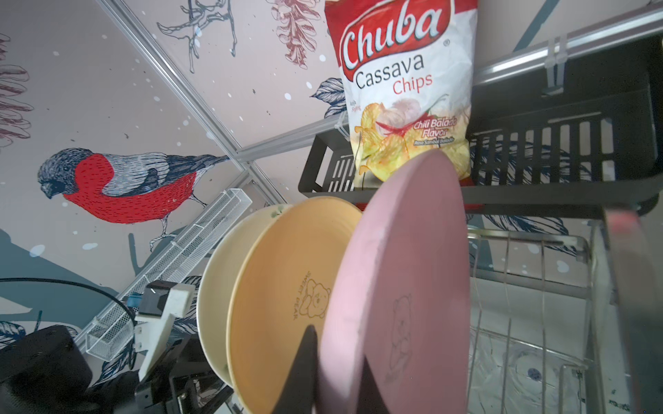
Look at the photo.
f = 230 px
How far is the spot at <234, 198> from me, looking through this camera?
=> approximately 72.4 centimetres
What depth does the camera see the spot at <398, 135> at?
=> approximately 28.9 centimetres
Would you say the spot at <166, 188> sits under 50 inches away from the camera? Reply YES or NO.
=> YES
